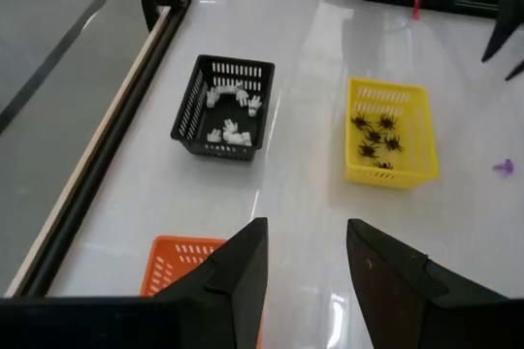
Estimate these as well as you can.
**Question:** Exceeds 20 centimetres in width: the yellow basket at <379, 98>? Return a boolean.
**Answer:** false

